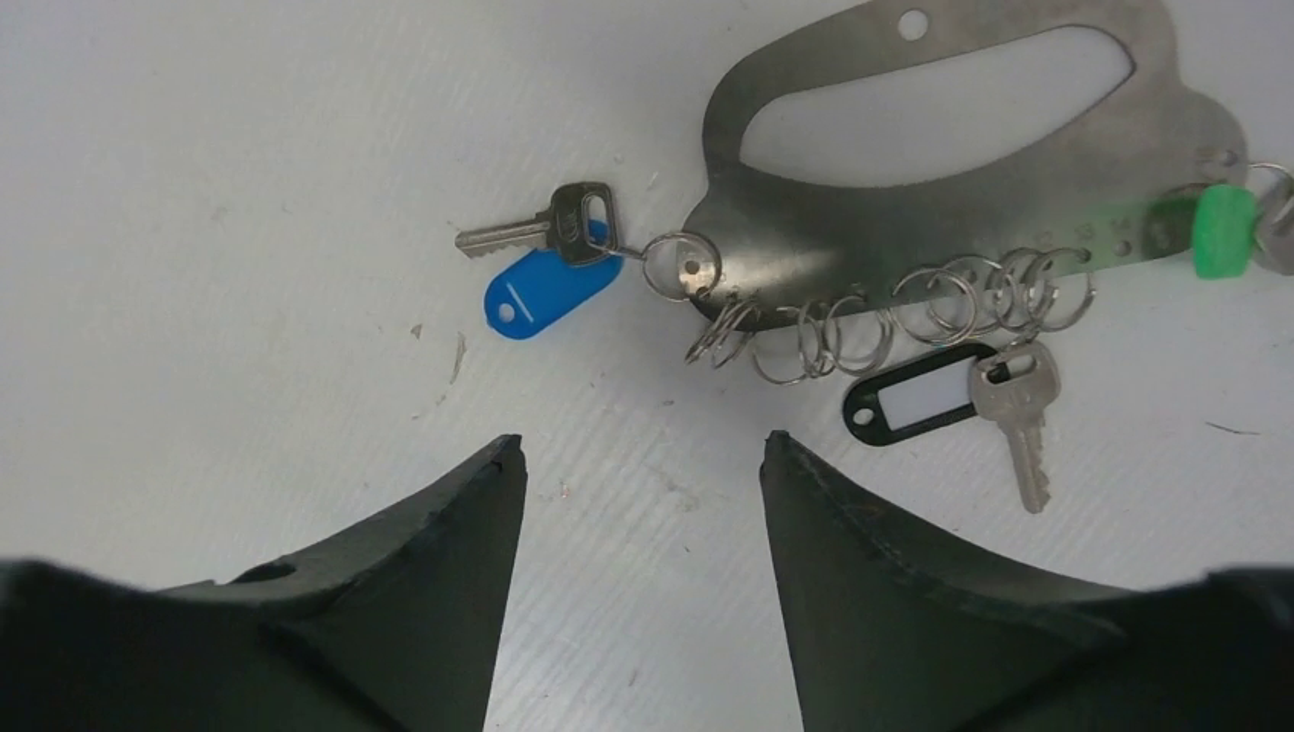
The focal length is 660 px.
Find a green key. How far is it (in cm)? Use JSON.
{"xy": [1229, 205], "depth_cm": 17.0}
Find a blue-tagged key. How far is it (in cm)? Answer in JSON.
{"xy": [540, 288], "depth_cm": 21.0}
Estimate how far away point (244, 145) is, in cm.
21.7
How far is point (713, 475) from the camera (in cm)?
21.5
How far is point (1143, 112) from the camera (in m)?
0.176
